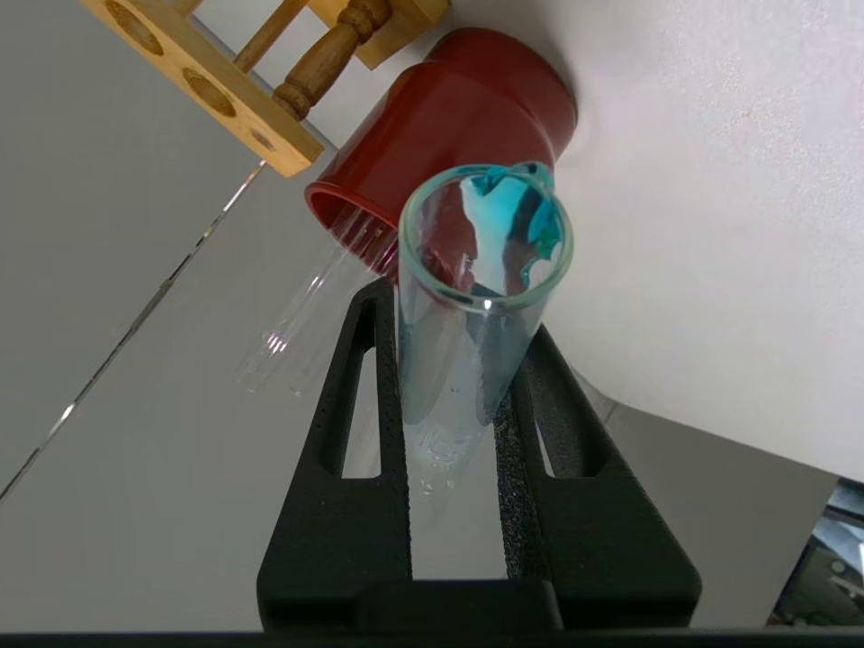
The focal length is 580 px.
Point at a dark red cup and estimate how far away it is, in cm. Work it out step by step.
Pixel: (475, 109)
Edges: (325, 170), (558, 77)
Span in the image = √((558 - 325)² + (170 - 77)²) = 251 px
Actual span ≈ 9.4 cm
Depth = focal length · actual span / span in the image = 580 · 9.4 / 251 = 21.7 cm
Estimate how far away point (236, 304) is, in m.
0.416
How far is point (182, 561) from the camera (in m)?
0.427
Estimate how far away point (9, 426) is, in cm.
36.8
